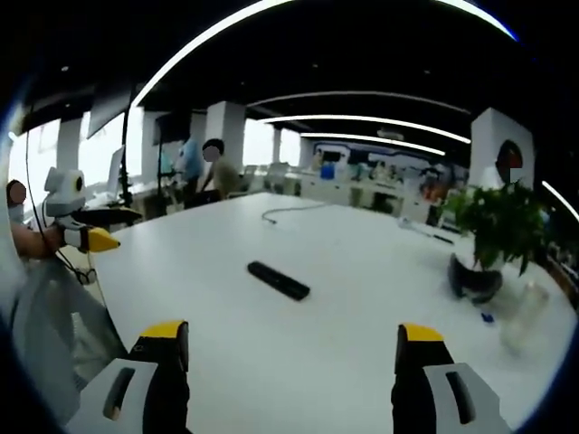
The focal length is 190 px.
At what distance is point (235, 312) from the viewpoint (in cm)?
28.4

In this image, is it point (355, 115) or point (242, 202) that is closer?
point (242, 202)

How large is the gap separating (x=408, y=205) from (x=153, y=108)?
4.658m

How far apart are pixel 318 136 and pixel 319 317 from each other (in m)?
5.282

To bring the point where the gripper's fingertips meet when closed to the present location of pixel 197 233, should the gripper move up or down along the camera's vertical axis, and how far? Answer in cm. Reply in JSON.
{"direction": "up", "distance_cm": 4.7}

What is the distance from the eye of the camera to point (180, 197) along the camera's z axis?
2.006 m

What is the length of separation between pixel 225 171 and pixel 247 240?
1.730m

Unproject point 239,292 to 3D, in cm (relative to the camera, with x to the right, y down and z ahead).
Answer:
(-9.4, 11.4, 33.3)

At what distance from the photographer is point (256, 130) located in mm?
4018

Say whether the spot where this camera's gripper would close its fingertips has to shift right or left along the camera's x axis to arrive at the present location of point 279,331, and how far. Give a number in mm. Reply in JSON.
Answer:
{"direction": "left", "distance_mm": 28}

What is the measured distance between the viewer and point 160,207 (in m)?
1.779

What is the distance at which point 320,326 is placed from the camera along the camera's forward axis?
0.879 feet

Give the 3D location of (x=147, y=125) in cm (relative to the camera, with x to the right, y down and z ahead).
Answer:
(-272.6, -202.1, 245.1)

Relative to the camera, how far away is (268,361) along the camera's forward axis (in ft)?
0.670

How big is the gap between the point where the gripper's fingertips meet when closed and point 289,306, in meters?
0.198

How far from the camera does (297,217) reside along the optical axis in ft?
2.632

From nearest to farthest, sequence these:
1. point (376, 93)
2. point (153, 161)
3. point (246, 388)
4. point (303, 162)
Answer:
point (246, 388) → point (376, 93) → point (153, 161) → point (303, 162)

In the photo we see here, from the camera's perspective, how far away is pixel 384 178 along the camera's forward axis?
3183mm

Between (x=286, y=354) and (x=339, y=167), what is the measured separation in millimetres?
3286

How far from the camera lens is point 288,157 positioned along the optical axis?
475.6 cm

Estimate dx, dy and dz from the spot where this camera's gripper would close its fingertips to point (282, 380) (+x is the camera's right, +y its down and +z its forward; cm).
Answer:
(-2.0, 12.4, 5.1)

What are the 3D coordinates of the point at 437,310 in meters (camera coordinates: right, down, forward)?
(0.298, 0.161, 0.277)

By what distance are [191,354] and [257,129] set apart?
466.5 cm

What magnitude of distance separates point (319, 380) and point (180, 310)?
0.241m

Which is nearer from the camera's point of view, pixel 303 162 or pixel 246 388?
pixel 246 388

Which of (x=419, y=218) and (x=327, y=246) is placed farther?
(x=419, y=218)

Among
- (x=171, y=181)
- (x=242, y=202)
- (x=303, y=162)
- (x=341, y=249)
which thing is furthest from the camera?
(x=303, y=162)
